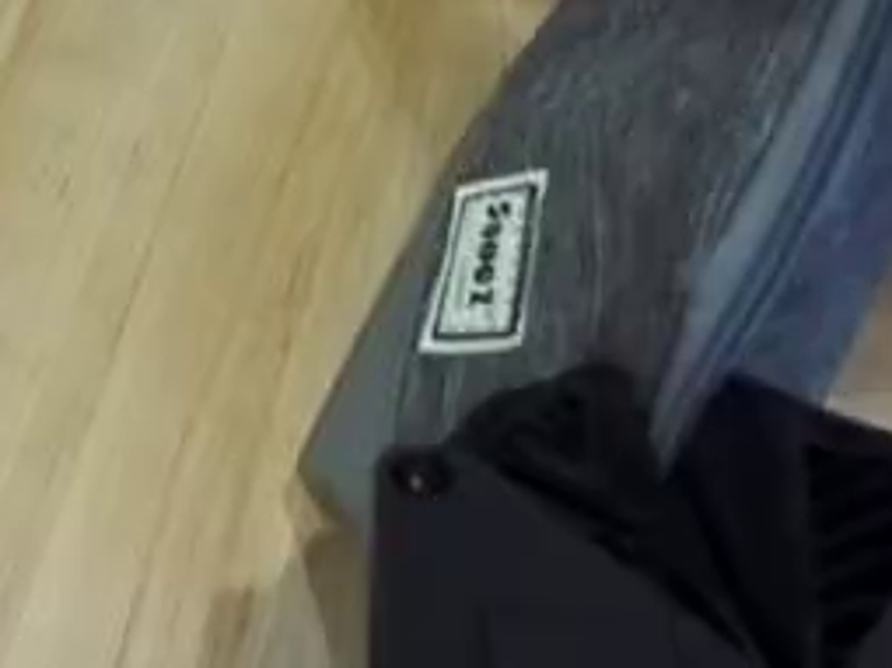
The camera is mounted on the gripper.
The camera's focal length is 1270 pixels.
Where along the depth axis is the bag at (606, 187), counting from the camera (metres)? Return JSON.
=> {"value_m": 0.216}
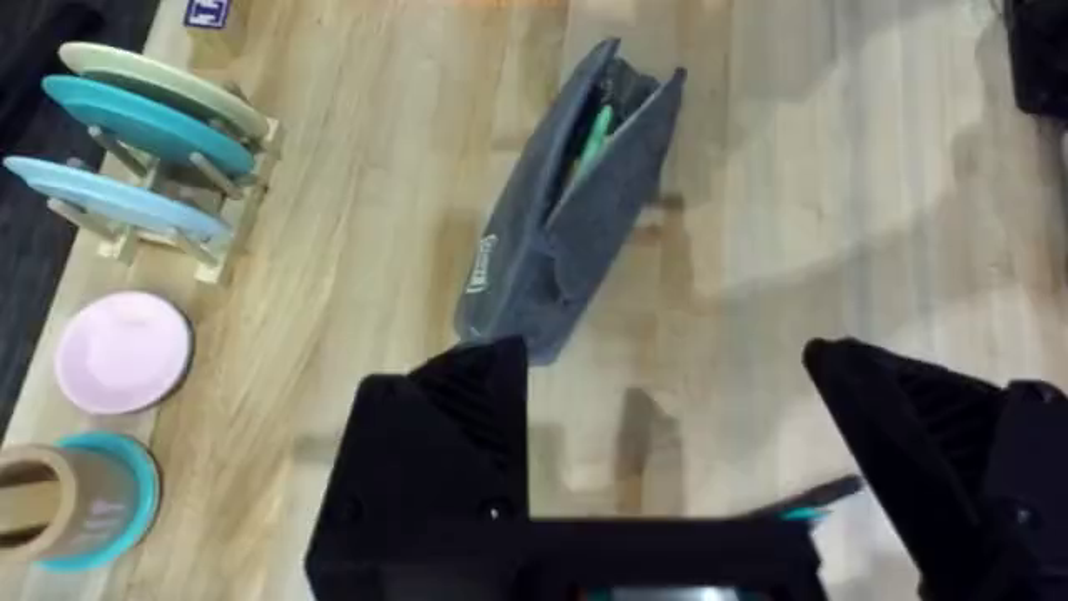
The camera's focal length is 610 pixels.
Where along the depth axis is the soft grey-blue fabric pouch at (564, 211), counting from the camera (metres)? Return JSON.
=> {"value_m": 0.346}
